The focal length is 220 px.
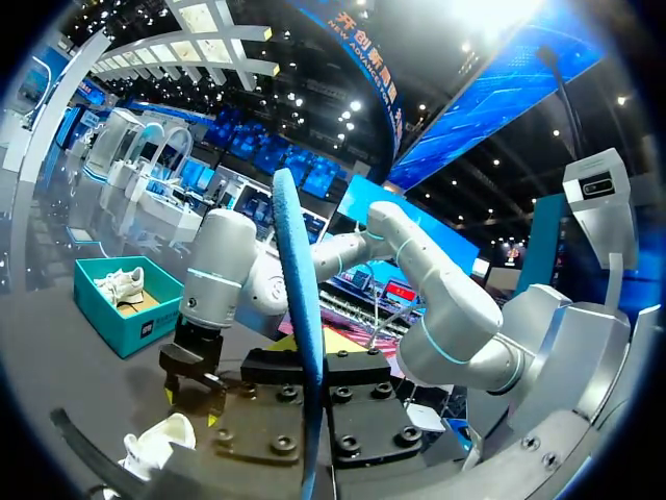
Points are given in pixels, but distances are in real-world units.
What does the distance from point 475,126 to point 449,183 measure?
275.8 cm

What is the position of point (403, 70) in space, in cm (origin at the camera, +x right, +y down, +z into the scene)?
(153.8, -354.9, 308.9)

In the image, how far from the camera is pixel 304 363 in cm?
7.8

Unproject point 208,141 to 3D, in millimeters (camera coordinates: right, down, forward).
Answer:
(-3989, -3687, 6094)

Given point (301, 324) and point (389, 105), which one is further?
point (389, 105)

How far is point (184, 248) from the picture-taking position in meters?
3.904

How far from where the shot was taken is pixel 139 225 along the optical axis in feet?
10.558

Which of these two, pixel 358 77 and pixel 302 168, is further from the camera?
pixel 302 168

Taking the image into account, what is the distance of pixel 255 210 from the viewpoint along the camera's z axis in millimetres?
6371

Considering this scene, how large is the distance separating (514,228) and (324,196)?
631.3 centimetres

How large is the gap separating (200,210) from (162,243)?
97.87 inches

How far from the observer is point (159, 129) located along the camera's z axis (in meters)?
3.644

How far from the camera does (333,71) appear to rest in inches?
142.57

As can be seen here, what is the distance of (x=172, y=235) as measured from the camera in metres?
3.856

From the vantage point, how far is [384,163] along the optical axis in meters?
6.088

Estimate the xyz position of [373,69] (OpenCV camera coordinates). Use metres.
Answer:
(0.812, -3.084, 2.778)

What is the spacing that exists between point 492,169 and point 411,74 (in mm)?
3065

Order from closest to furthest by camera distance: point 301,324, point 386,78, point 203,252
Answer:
point 301,324 → point 203,252 → point 386,78

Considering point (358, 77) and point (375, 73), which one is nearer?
point (375, 73)

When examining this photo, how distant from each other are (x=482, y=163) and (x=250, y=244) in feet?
19.546

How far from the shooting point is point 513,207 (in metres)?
4.659

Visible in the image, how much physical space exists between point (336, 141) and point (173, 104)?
6.372 metres

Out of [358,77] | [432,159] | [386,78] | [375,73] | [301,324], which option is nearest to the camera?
[301,324]
